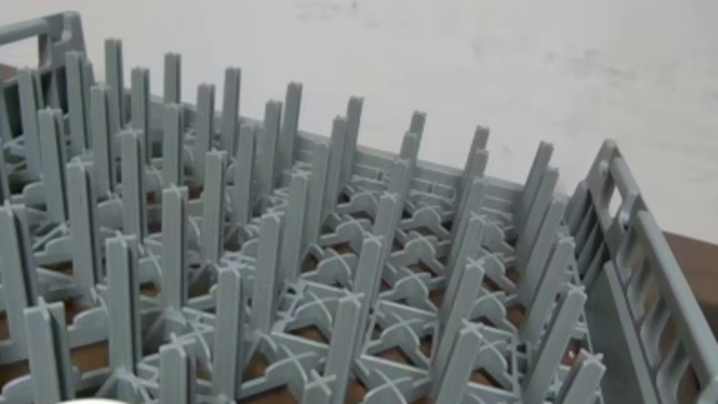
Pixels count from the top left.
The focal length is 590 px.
The estimated depth of the spot at pixel (402, 372) from the camera is 0.327 m.
The spot at pixel (11, 95) lies at roughly 0.471 m from the camera.
Looking through the camera, the spot at pixel (233, 59) is about 0.620 m away.
Out of the spot at pixel (22, 266) and the spot at pixel (89, 28), the one further from the camera is the spot at pixel (89, 28).
The distance from the spot at pixel (402, 372) to the spot at pixel (22, 266) is 0.200 m.
The scene depth at the spot at pixel (166, 330) is 0.334 m.
